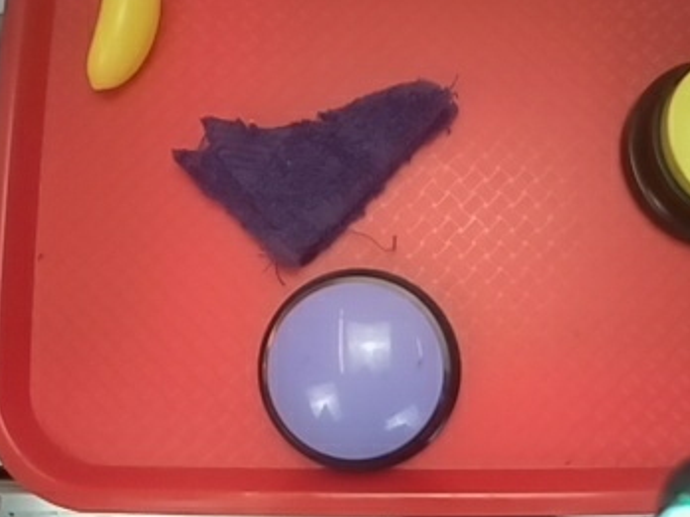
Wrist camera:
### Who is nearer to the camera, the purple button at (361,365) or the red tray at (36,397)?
the purple button

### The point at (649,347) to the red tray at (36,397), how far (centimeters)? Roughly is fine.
27 cm

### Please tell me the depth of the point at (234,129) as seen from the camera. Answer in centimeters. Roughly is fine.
29 cm

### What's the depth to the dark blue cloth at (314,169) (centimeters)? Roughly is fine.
29 cm

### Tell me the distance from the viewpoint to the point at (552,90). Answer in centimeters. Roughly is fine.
30 cm

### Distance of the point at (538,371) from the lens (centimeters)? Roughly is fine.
28 cm

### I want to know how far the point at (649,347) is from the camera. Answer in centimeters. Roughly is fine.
28 cm

